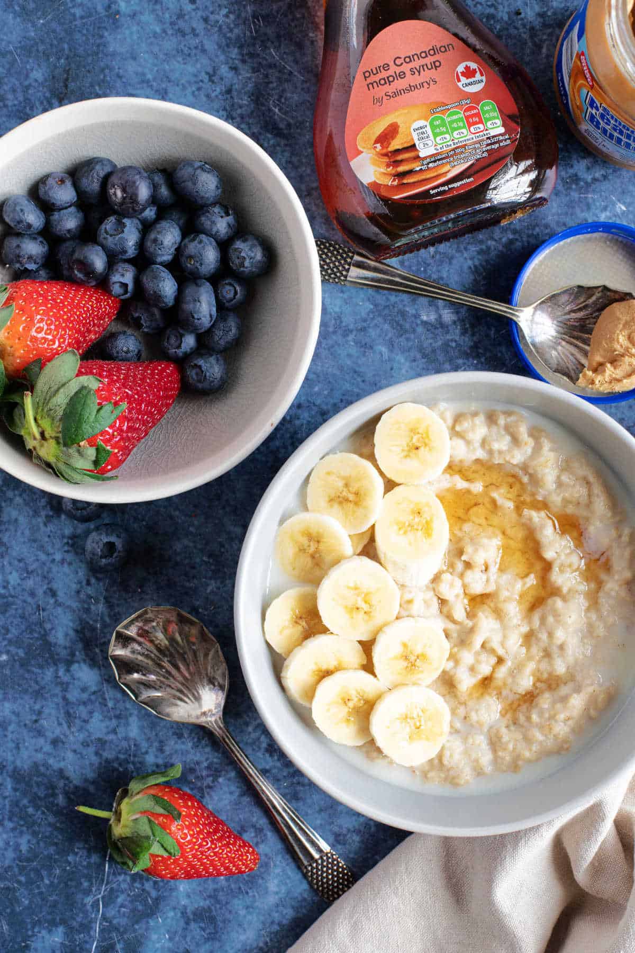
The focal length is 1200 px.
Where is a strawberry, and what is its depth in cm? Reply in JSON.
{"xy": [172, 833], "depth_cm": 43.6}
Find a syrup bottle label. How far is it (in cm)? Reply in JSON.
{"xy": [427, 115], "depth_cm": 42.9}
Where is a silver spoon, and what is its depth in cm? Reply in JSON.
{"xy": [197, 698], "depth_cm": 45.1}
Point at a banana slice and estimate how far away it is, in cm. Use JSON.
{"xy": [411, 535], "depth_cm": 42.9}
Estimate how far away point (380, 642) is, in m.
0.424
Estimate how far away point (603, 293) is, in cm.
45.4
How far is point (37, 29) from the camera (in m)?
0.448
